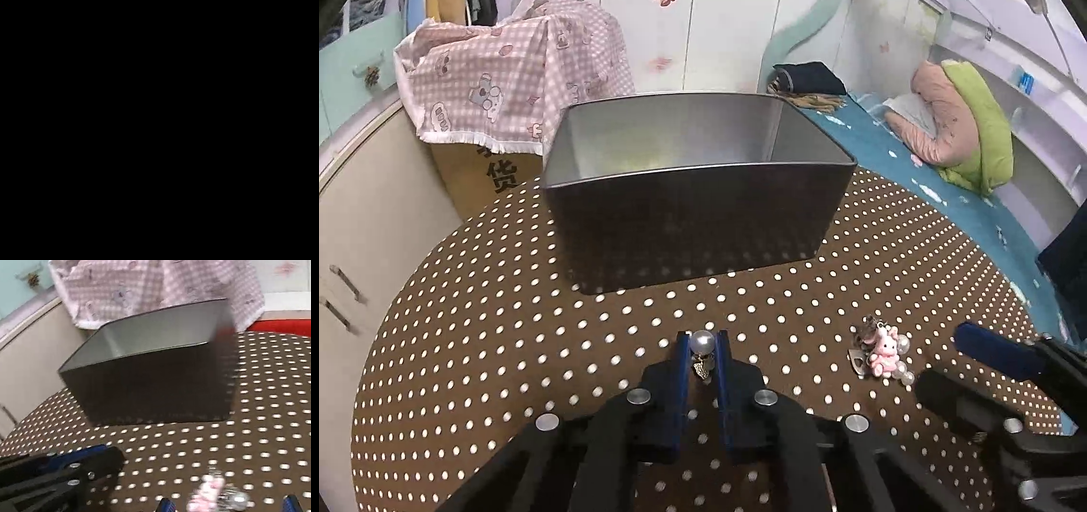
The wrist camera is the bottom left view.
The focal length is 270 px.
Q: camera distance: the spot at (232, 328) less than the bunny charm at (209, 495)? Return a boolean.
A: false
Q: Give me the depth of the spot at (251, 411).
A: ~0.20 m
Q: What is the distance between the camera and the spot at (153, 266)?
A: ~0.73 m
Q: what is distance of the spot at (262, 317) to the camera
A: ~1.15 m
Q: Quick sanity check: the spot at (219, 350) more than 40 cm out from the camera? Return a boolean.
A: false
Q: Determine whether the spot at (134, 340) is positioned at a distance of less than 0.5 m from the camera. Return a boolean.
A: true
